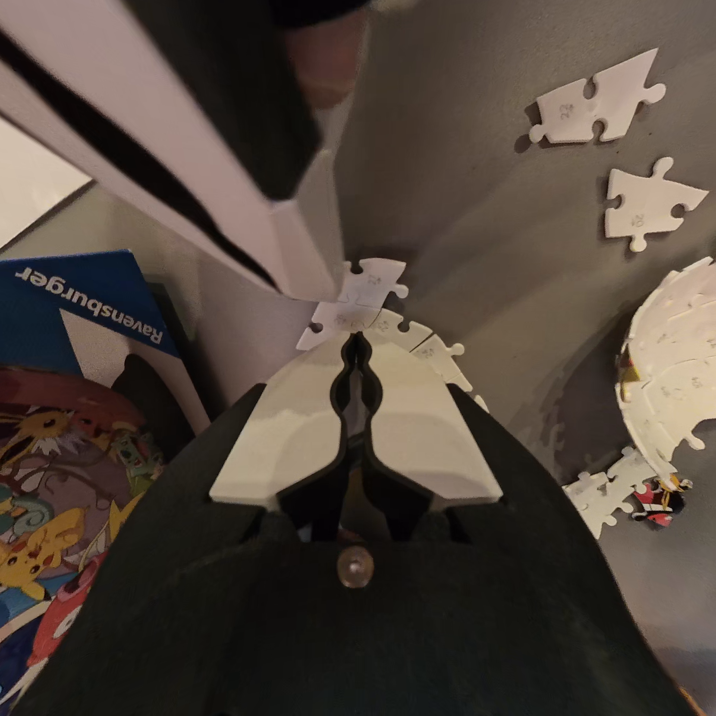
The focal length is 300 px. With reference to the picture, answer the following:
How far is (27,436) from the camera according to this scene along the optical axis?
0.087m

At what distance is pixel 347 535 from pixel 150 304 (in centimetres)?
15.6

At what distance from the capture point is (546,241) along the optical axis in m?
0.132

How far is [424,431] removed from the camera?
0.256ft

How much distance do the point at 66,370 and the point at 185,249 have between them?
66 mm

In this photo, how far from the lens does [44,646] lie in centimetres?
8.6

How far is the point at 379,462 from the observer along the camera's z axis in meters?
0.070

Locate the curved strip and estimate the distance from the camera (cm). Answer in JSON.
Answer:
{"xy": [414, 341], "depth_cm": 14.6}

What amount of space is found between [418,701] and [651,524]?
23.8cm

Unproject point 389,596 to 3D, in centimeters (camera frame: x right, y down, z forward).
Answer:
(0.5, 3.6, 4.6)

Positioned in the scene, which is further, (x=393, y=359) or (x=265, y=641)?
(x=393, y=359)

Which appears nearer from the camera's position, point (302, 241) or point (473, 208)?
point (302, 241)

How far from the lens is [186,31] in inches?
1.08

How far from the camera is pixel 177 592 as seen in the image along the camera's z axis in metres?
0.046

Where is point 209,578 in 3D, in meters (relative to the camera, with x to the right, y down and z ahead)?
(-0.024, 0.035, 0.048)

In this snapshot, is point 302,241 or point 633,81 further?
point 633,81

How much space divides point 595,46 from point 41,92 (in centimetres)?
16.6

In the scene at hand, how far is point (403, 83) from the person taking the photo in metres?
0.113
